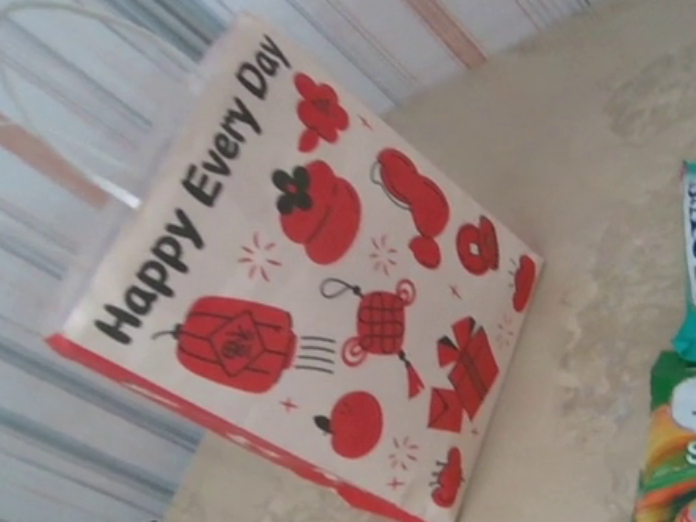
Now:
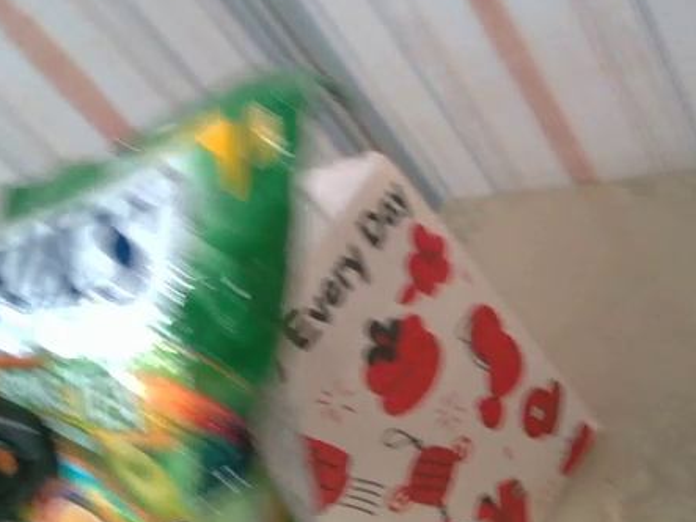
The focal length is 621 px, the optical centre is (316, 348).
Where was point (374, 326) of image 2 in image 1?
[279, 175]
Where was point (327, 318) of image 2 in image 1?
[227, 171]
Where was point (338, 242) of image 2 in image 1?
[221, 96]
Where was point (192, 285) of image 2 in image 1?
moved
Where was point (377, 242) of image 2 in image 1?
[261, 94]
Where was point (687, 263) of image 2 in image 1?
[585, 91]
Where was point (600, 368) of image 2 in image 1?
[529, 210]
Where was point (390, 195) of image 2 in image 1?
[264, 47]
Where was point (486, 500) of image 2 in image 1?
[445, 342]
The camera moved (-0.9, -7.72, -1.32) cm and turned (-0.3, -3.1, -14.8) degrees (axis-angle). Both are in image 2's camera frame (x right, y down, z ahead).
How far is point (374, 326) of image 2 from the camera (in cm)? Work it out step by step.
Match in image 1: (279, 175)
Lens distortion: small
Corrected for the turn = (279, 175) rotated by (0.3, 3.1, 14.8) degrees = (358, 172)
Disparity in y = 172 - 326 = -154 px
Pixels from centre = 172 - 348 = -176 px
Depth = (focal length * move down - pixels from centre * move ahead) / disparity = (621 * (-7.72) - (-176) * (-1.32)) / (-154) = (-4794.12 - 232.32) / (-154) = -5026.44 / (-154) = 32.6 cm
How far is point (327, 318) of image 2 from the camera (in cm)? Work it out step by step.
Match in image 1: (227, 171)
Lens distortion: small
Corrected for the turn = (227, 171) rotated by (0.3, 3.1, 14.8) degrees = (309, 156)
Disparity in y = 156 - 318 = -162 px
Pixels from centre = 156 - 348 = -192 px
Depth = (focal length * move down - pixels from centre * move ahead) / disparity = (621 * (-7.72) - (-192) * (-1.32)) / (-162) = (-4794.12 - 253.44) / (-162) = -5047.56 / (-162) = 31.2 cm
